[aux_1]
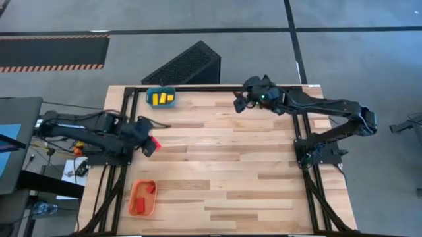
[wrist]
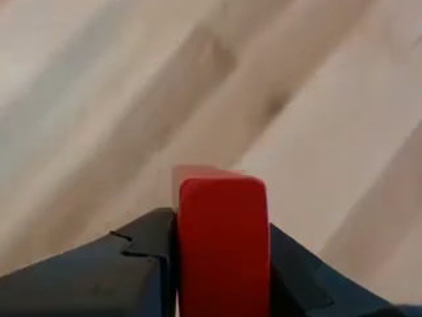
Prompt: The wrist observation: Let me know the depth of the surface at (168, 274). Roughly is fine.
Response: approximately 0.07m

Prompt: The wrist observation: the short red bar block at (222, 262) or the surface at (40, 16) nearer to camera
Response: the short red bar block at (222, 262)

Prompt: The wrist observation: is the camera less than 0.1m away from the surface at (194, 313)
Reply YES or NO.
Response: YES

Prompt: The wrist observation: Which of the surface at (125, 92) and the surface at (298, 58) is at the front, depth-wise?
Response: the surface at (125, 92)

